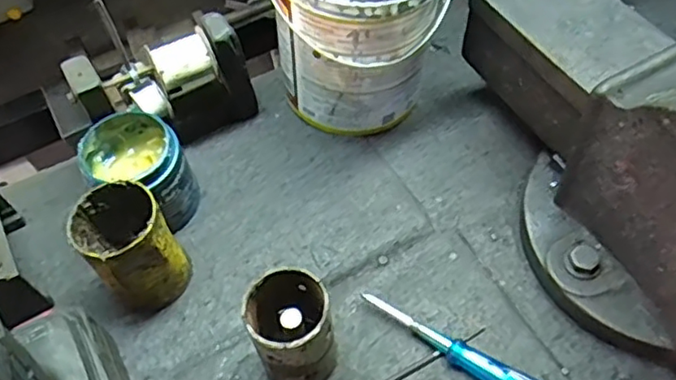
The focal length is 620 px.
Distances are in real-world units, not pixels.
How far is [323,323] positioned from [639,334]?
26.3 cm

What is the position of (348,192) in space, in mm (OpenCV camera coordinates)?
(11, 2, 653)

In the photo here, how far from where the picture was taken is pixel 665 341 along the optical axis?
1.644ft

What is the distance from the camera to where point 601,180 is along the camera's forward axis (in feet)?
1.660

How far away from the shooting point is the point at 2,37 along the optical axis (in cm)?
216.5

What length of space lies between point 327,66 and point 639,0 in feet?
1.567

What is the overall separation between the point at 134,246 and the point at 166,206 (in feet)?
0.323

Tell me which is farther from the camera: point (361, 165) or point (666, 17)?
point (666, 17)

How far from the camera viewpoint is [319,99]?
0.658 metres

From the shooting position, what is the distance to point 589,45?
539mm

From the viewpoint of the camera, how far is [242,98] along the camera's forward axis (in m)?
0.690

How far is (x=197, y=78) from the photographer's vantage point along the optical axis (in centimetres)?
62.2

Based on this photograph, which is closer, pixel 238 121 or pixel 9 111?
pixel 238 121

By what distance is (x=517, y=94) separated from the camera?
2.017ft

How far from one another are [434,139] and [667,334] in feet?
0.995

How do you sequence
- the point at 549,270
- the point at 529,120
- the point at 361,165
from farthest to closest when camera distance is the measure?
the point at 361,165
the point at 529,120
the point at 549,270

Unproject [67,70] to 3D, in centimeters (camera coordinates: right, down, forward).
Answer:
(-25.1, -11.1, 57.6)

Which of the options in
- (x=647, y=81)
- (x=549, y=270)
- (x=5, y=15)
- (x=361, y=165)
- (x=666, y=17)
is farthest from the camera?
(x=5, y=15)

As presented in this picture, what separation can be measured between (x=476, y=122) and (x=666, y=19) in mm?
318

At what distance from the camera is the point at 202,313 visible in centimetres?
58.9

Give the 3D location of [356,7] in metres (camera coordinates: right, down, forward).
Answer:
(0.016, -0.157, 0.533)

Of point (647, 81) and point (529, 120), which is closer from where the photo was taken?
point (647, 81)

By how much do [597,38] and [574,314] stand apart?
0.243 m
